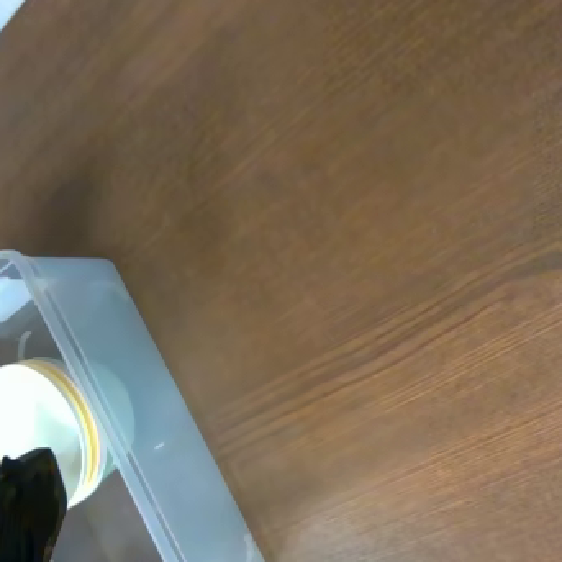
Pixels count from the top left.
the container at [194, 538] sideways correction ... Left: 8.8 cm
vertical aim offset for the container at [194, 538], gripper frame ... Down: 24.4 cm
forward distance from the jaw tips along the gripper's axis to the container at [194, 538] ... 19.0 cm
